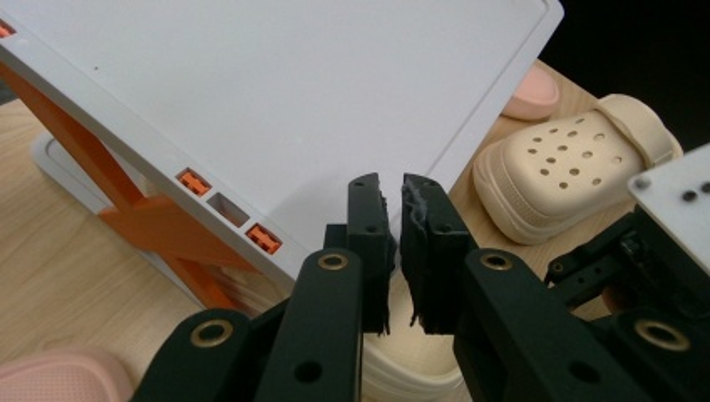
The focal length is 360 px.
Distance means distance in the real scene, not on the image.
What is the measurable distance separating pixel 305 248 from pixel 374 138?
2.06 inches

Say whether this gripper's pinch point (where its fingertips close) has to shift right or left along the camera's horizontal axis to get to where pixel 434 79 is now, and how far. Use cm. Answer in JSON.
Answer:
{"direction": "right", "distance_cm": 2.5}

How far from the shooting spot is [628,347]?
0.054 metres

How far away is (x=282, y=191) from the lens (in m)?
0.113

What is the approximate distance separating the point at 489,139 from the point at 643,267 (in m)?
0.243

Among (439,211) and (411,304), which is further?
(411,304)

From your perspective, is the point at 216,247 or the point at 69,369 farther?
the point at 69,369

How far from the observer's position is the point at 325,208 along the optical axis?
11.4 centimetres

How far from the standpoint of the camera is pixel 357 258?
0.072m

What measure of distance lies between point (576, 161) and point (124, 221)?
34.3 cm

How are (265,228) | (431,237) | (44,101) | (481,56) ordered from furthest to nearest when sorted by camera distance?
(481,56) → (44,101) → (265,228) → (431,237)

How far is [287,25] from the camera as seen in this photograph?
0.152m

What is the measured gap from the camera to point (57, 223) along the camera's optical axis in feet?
0.826

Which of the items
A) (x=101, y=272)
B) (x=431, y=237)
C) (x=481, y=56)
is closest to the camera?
(x=431, y=237)

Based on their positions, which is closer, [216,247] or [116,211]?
[216,247]

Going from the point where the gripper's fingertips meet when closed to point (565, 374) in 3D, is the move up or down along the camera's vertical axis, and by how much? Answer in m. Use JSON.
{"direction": "down", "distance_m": 0.021}

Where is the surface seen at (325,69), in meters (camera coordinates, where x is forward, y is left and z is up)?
(0.145, 0.012, 0.053)

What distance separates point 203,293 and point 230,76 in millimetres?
127

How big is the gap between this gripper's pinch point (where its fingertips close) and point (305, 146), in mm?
36

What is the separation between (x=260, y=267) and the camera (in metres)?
0.105

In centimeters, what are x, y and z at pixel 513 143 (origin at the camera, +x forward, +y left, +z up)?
(32.5, -14.2, 5.2)

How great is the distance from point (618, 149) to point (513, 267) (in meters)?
0.320

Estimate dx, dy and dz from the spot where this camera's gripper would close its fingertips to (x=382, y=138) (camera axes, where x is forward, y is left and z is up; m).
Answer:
(0.024, 0.000, 0.025)

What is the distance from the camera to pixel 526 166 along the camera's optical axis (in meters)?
0.303

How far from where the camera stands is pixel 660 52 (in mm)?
559

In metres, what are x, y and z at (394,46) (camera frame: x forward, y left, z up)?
(0.164, -0.018, 0.070)

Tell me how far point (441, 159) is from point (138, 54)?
0.113 meters
